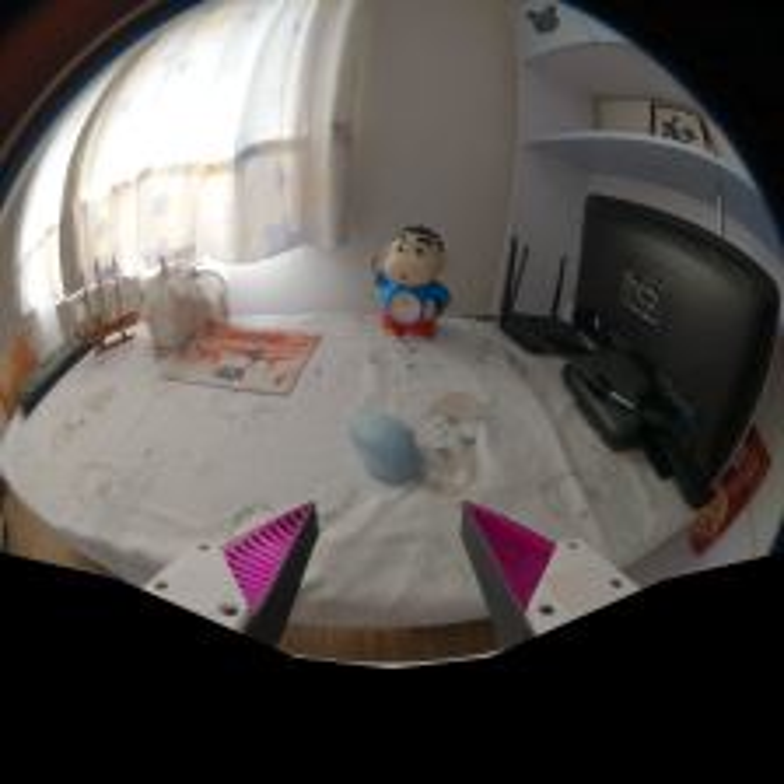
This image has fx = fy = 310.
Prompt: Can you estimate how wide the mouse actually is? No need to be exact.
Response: 6 centimetres

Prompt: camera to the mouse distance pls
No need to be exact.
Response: 32 centimetres

